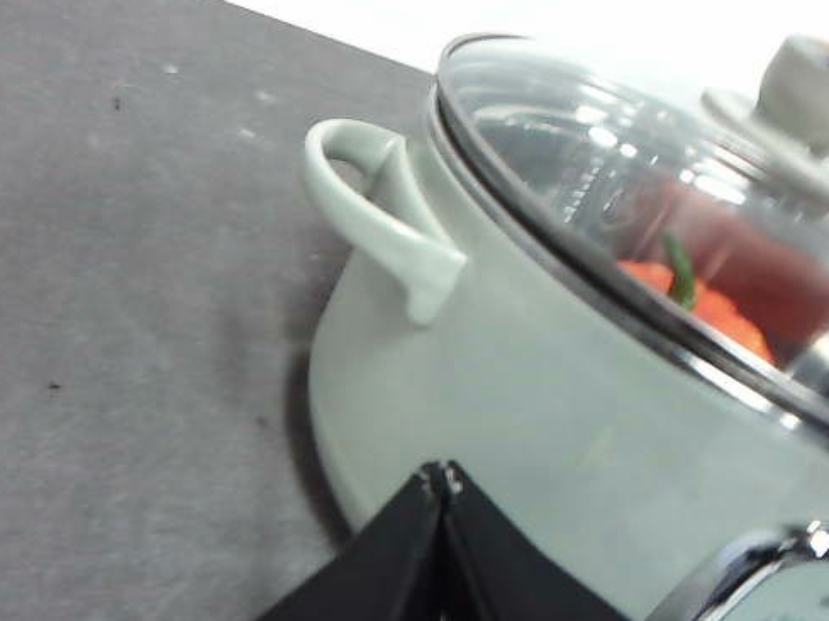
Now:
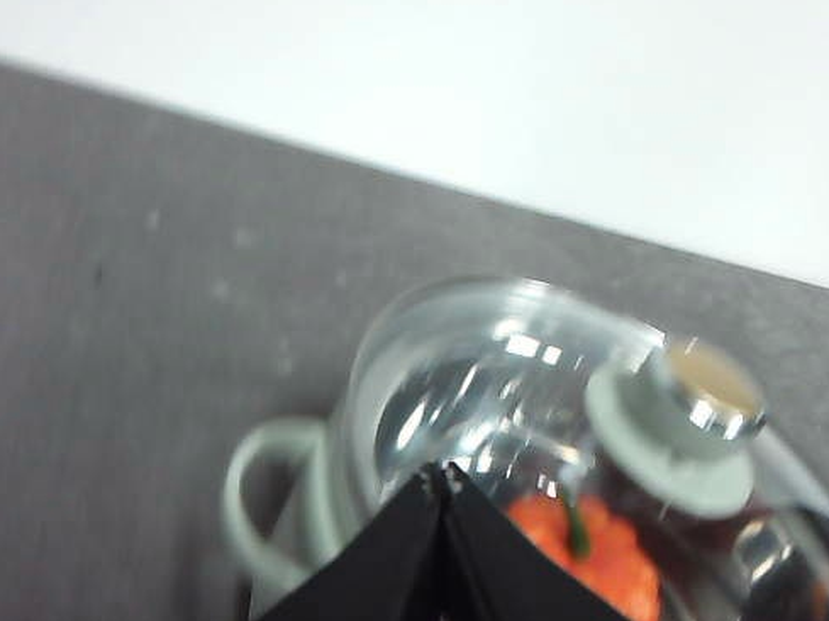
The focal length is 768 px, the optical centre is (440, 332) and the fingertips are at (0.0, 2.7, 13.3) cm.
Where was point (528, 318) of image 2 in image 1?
[603, 104]
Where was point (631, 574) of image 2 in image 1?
[737, 333]
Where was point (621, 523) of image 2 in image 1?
[718, 295]
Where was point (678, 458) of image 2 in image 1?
[817, 154]
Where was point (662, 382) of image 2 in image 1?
[810, 51]
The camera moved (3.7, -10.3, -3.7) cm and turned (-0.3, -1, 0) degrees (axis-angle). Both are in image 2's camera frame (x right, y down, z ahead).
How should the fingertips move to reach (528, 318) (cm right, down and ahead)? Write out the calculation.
In image 1: (603, 104)
Lens distortion: small
Without the rotation = (603, 104) rotated by (0.3, 1, 0) degrees = (617, 99)
Disparity in y = 99 - 318 = -219 px
Pixels from centre = 99 - 332 = -233 px
Depth = (focal length * move down - pixels from centre * move ahead) / disparity = (768 * (-10.3) - (-233) * (-3.7)) / (-219) = (-7910.4 - 862.1) / (-219) = -8772.5 / (-219) = 40.1 cm
Right of the camera = (x - centre x) * depth / focal length = (528 - 440) * 40.1 / 768 = 4.6 cm
Down from the camera = (y - centre y) * depth / focal length = (318 - 332) * 40.1 / 768 = -0.7 cm
Offset = (right, down, depth) - fingertips = (4.6, -0.7, 40.1) - (0.0, 2.7, 13.3) = (4.6, -3.4, 26.8) cm
Would the fingertips close on that exact spot? no
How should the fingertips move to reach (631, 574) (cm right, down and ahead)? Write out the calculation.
In image 1: (737, 333)
Lens distortion: small
Without the rotation = (737, 333) rotated by (0.3, 1, 0) degrees = (753, 329)
Disparity in y = 329 - 574 = -245 px
Pixels from centre = 329 - 332 = -3 px
Depth = (focal length * move down - pixels from centre * move ahead) / disparity = (768 * (-10.3) - (-3) * (-3.7)) / (-245) = (-7910.4 - 11.1) / (-245) = -7921.5 / (-245) = 32.3 cm
Right of the camera = (x - centre x) * depth / focal length = (631 - 440) * 32.3 / 768 = 8.0 cm
Down from the camera = (y - centre y) * depth / focal length = (574 - 332) * 32.3 / 768 = 10.2 cm
Offset = (right, down, depth) - fingertips = (8.0, 10.2, 32.3) - (0.0, 2.7, 13.3) = (8.0, 7.5, 19.0) cm
Would the fingertips close on that exact spot? no
